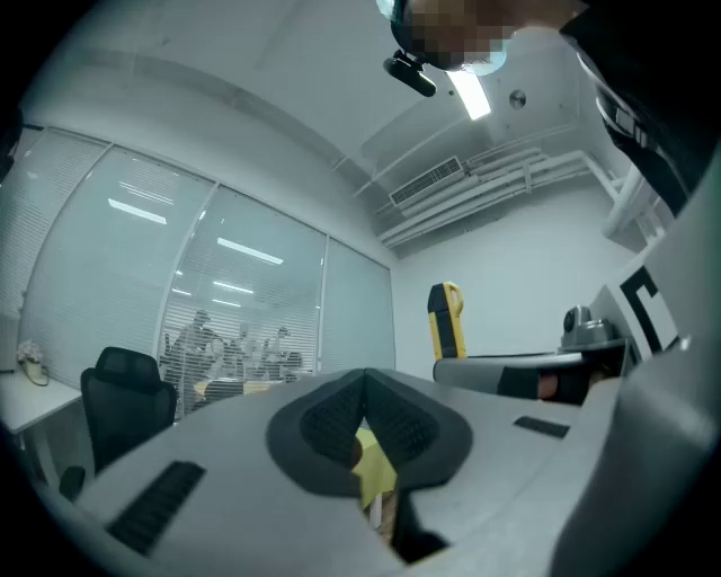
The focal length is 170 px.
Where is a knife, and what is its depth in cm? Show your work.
Pixel: (445, 328)
Opposite edges: (429, 322), (460, 319)
Span in the image = √((460 - 429)² + (322 - 319)²) = 31 px
Actual span ≈ 2.6 cm
Depth = focal length · actual span / span in the image = 170 · 2.6 / 31 = 14.3 cm
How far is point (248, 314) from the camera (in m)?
0.980
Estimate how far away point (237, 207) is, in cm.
105.0
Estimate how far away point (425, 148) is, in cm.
165.4
